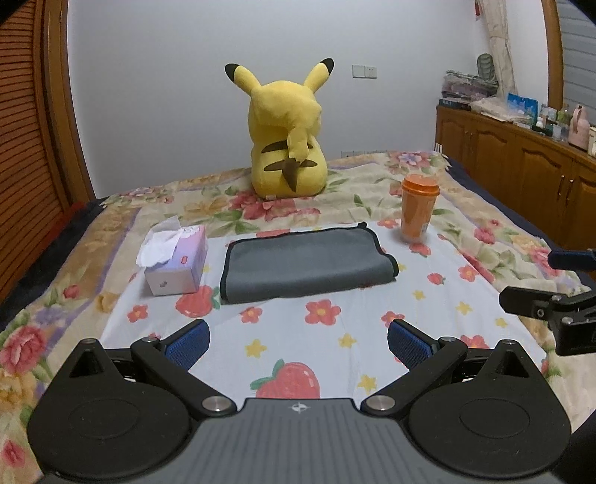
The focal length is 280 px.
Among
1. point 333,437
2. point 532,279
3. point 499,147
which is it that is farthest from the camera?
point 499,147

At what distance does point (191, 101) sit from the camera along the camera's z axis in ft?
4.584

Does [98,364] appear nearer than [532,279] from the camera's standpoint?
Yes

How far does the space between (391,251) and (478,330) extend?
241 mm

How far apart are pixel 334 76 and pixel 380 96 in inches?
13.51

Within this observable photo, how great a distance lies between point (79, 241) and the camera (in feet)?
1.944

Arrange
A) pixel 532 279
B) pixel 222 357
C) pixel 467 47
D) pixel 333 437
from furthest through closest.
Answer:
pixel 467 47
pixel 532 279
pixel 222 357
pixel 333 437

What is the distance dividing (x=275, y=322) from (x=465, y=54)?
7.519 ft

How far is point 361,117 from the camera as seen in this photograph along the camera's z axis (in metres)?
1.647

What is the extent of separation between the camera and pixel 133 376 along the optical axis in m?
0.083

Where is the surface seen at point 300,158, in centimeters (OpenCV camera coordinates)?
(-0.2, -26.9, 71.8)

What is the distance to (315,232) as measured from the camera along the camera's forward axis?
585mm

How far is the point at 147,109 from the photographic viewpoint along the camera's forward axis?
1.352 m

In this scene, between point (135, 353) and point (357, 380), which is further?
point (357, 380)

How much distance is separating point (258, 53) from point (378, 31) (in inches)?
31.35

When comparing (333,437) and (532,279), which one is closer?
(333,437)

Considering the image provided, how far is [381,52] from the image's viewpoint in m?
1.387

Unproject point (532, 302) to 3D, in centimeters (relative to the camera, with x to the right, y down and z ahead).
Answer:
(14.1, 2.7, 12.4)

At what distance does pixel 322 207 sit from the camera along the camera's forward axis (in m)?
0.735

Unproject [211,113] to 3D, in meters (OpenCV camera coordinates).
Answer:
(-0.552, -0.887, 1.467)

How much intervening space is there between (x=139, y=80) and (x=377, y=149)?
166.9 cm

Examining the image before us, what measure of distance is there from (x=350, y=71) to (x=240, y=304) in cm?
167.8

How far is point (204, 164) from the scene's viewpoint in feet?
5.390
